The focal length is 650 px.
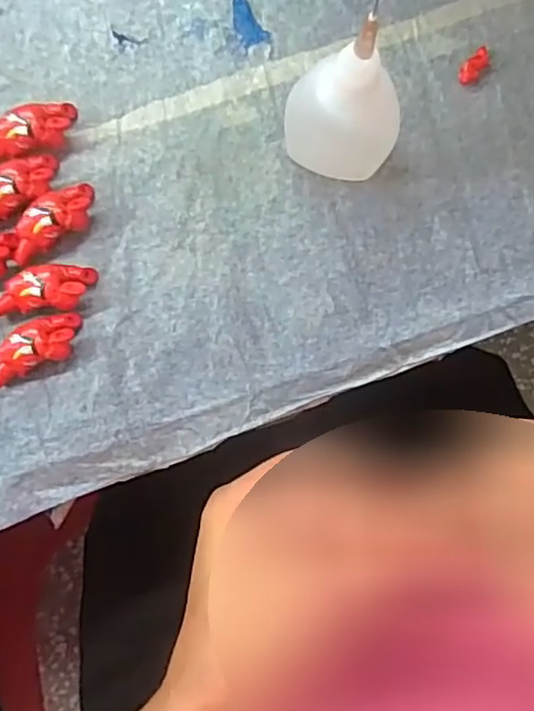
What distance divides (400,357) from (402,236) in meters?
0.055

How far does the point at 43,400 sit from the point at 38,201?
84 mm

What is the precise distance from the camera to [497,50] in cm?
28.5

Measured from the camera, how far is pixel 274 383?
288 mm

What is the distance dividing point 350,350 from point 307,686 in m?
0.135

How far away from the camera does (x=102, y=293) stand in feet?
0.946

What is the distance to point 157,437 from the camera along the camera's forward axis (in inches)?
11.44

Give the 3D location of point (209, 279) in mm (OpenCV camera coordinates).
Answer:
(-23, -34, 287)

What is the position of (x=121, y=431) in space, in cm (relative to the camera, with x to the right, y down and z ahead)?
(-6.1, 3.2, 28.8)

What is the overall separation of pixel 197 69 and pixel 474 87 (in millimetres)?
125

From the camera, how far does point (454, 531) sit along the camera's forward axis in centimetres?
24.9

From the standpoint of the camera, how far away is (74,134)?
11.31 inches

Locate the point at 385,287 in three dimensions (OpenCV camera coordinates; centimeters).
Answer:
(5.4, -3.1, 28.6)

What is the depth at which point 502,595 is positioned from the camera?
0.239 m

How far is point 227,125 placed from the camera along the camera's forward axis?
0.944 ft

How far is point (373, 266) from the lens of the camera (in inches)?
11.25

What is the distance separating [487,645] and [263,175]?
21.1 cm
